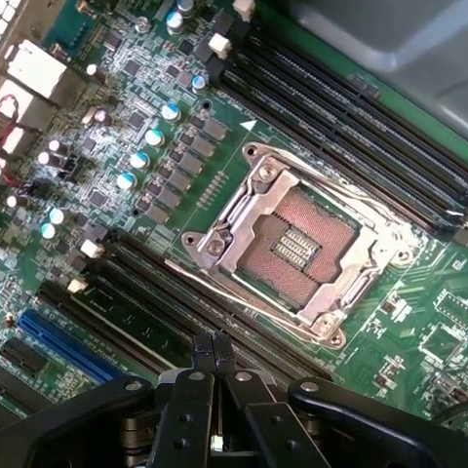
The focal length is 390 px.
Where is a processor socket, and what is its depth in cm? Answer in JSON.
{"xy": [301, 244], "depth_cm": 19.8}
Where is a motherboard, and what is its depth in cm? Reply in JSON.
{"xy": [165, 127], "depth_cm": 19.8}
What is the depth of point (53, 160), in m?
0.20
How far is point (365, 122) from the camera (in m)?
0.18
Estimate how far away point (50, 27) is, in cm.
18.4
